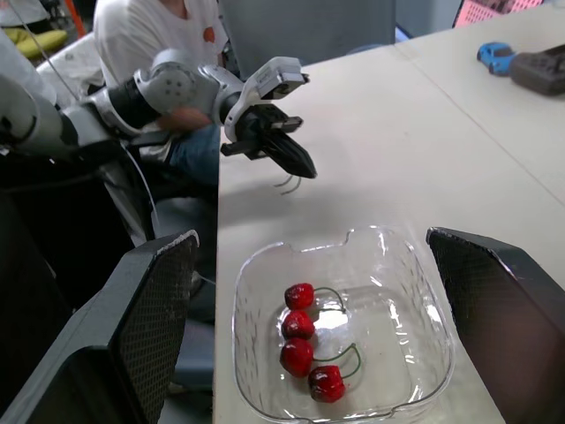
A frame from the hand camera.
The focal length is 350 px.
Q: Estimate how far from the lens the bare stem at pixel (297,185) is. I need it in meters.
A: 0.488
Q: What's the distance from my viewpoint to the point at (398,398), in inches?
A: 10.9
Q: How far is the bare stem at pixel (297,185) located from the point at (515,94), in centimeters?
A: 38.0
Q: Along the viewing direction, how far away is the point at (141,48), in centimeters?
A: 82.6
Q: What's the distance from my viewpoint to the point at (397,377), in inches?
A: 11.4
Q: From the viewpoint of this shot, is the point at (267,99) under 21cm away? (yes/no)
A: no
